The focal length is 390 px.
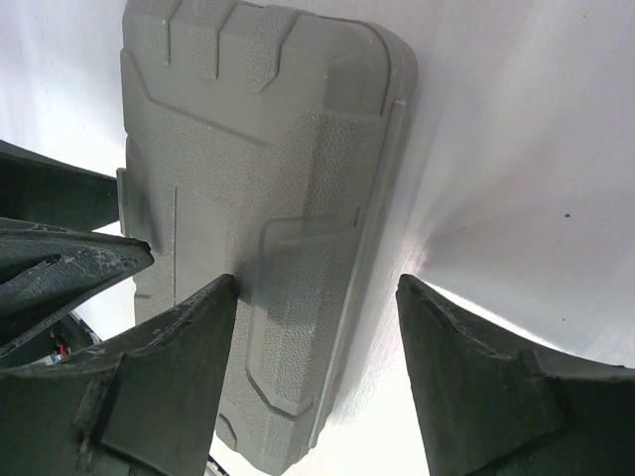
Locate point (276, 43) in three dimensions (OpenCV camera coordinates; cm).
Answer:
(-1.3, -5.5, 10.8)

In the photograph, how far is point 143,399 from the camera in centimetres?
6.9

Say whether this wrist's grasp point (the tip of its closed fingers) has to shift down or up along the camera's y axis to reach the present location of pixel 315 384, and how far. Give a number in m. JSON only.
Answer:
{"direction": "down", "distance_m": 0.044}

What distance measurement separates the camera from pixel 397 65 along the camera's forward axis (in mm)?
112

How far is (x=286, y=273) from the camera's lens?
13.3 centimetres

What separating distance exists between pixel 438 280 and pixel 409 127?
0.059 meters

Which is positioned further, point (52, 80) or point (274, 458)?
point (52, 80)

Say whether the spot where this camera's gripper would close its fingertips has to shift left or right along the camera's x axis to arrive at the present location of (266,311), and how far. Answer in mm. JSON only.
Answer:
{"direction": "left", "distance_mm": 18}

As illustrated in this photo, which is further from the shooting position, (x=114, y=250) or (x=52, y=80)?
(x=52, y=80)

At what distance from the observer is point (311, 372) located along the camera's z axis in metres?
0.152

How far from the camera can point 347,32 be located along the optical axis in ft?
0.333

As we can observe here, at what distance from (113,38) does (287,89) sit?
18.8 cm

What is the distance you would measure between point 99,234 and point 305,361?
0.330 ft

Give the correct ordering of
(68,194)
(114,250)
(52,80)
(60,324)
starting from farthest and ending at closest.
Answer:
(60,324) > (52,80) > (68,194) > (114,250)

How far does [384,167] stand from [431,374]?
0.212 ft

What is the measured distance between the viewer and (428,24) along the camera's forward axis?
0.418 ft

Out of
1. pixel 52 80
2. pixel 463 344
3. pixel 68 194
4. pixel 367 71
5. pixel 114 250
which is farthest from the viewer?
pixel 52 80

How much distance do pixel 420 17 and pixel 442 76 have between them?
0.021 meters

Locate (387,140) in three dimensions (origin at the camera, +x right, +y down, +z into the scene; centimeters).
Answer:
(2.1, -3.1, 12.3)

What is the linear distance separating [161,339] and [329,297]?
0.215 ft

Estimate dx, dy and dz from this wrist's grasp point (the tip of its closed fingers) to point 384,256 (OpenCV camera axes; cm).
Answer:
(2.9, -0.9, 1.3)

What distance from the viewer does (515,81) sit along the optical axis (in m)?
0.117

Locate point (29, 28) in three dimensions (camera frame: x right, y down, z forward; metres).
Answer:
(-0.224, -0.161, 0.296)

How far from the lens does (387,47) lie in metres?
0.109

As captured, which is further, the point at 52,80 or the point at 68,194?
the point at 52,80

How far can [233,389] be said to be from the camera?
173 millimetres

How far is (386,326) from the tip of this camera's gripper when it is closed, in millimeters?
45
